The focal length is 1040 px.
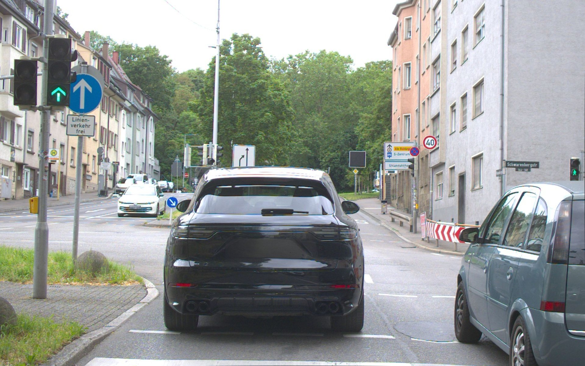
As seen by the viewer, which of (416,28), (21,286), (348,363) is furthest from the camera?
(416,28)

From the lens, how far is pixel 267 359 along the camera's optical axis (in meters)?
8.91

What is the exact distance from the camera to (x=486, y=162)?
1545 inches

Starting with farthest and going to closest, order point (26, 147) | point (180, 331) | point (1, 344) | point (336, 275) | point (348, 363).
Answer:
1. point (26, 147)
2. point (180, 331)
3. point (336, 275)
4. point (348, 363)
5. point (1, 344)

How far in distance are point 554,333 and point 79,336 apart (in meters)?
4.13

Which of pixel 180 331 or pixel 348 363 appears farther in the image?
pixel 180 331

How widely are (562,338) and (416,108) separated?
181 ft

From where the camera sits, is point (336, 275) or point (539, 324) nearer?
point (539, 324)

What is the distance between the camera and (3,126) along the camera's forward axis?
206 feet

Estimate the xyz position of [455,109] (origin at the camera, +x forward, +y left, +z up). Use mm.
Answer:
(47118, -7423, 3129)

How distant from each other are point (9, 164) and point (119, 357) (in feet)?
189

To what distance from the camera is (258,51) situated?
59841 millimetres

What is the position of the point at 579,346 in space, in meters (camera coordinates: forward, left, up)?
(6.85, -1.90, -1.09)

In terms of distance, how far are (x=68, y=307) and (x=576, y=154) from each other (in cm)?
2421

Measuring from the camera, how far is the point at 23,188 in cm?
6728

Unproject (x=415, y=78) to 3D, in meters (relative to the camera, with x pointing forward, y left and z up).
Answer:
(61.98, -7.43, 5.94)

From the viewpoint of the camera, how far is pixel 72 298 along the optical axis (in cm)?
1260

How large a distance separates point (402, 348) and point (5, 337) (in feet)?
11.5

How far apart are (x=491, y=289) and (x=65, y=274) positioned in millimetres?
7489

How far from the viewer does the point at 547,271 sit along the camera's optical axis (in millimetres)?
7313

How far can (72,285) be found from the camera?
14229 mm

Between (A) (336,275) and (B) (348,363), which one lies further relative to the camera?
(A) (336,275)

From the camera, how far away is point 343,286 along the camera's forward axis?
9.42 m
